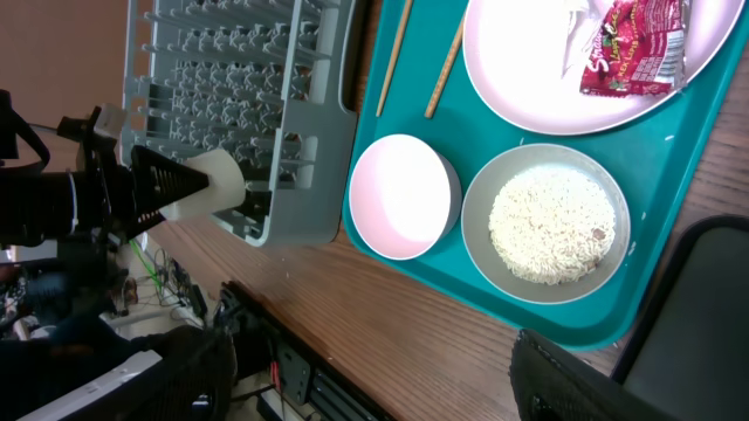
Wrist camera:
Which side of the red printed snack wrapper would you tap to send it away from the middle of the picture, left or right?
left
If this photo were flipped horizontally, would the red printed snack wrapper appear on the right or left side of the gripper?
left
